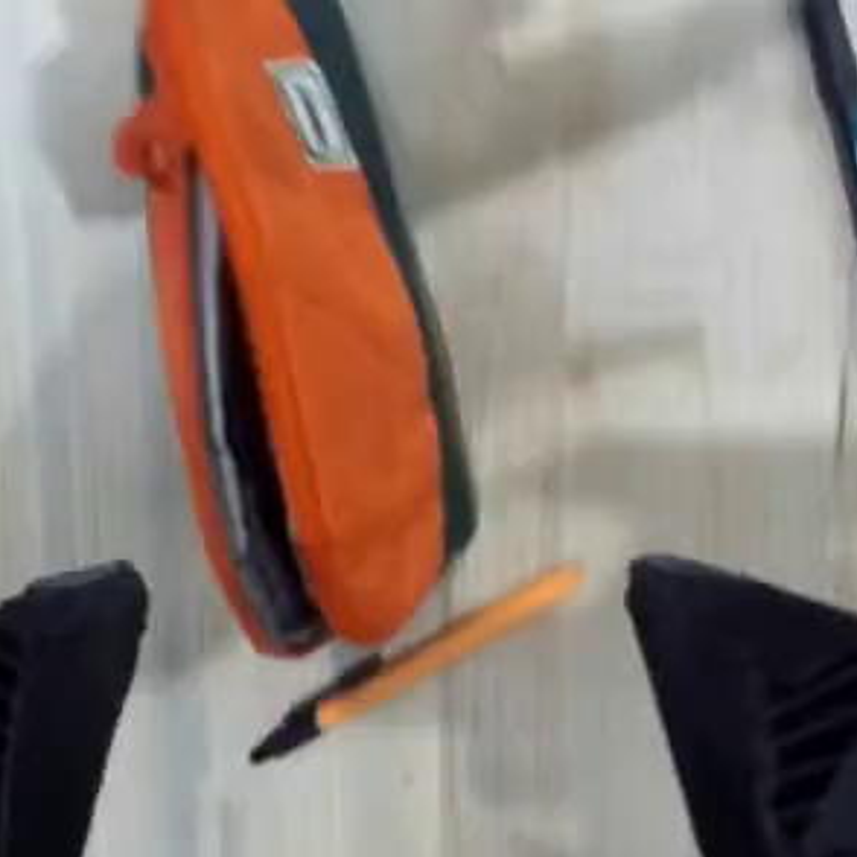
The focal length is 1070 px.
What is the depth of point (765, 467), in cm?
35.7
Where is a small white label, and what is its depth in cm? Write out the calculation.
Location: (304, 97)
Endpoints: (290, 60), (336, 166)
Size in pixels = √((336 − 290)² + (166 − 60)²) = 116 px
True size ≈ 3.7 cm
Distance from the camera = focal length × true size ÷ size in pixels = 1070 × 3.7 ÷ 116 = 34.1 cm
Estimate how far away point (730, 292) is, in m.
0.353
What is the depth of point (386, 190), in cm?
37.3
